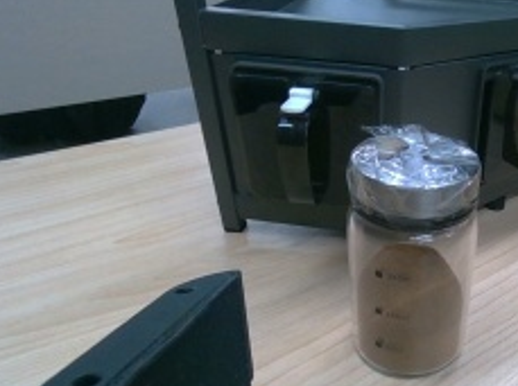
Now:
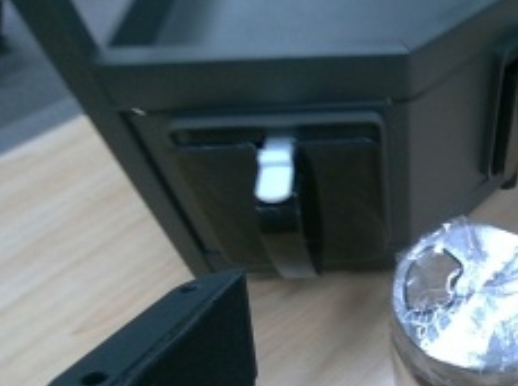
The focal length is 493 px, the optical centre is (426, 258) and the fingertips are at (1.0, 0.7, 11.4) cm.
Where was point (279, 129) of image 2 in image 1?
[309, 76]
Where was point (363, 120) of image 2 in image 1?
[368, 77]
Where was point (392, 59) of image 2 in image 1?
[391, 32]
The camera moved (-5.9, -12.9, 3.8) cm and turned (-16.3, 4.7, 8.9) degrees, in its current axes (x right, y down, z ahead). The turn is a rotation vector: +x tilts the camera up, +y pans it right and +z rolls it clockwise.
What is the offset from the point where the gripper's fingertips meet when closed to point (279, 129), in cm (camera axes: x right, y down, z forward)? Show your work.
Match in image 1: (309, 76)
Lens distortion: small
Corrected for the turn = (309, 76) rotated by (16.3, -4.7, -8.9) degrees = (197, -86)
Shift in y = -86 - 129 = -215 px
Pixels from centre = -86 - 258 = -344 px
Depth = (focal length × move down - pixels from centre × move ahead) / shift = (493 × (-12.9) - (-344) × 3.8) / (-215) = (-6359.7 - (-1307.2)) / (-215) = -5052.5 / (-215) = 23.5 cm
Right of the camera = (x - centre x) × depth / focal length = (279 - 426) × 23.5 / 493 = -7.0 cm
Down from the camera = (y - centre y) × depth / focal length = (129 - 258) × 23.5 / 493 = -6.1 cm
From the fingertips = (right, down, depth) - fingertips = (-7.0, -6.1, 23.5) - (1.0, 0.7, 11.4) = (-8.0, -6.8, 12.1) cm
Would the fingertips close on that exact spot? no
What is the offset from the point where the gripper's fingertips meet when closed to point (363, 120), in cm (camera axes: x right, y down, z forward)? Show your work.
Match in image 1: (368, 77)
Lens distortion: small
Corrected for the turn = (368, 77) rotated by (16.3, -4.7, -8.9) degrees = (268, -93)
Shift in y = -93 - 120 = -213 px
Pixels from centre = -93 - 258 = -351 px
Depth = (focal length × move down - pixels from centre × move ahead) / shift = (493 × (-12.9) - (-351) × 3.8) / (-213) = (-6359.7 - (-1333.8)) / (-213) = -5025.9 / (-213) = 23.6 cm
Right of the camera = (x - centre x) × depth / focal length = (363 - 426) × 23.6 / 493 = -3.0 cm
Down from the camera = (y - centre y) × depth / focal length = (120 - 258) × 23.6 / 493 = -6.6 cm
From the fingertips = (right, down, depth) - fingertips = (-3.0, -6.6, 23.6) - (1.0, 0.7, 11.4) = (-4.0, -7.3, 12.2) cm
Would the fingertips close on that exact spot? no
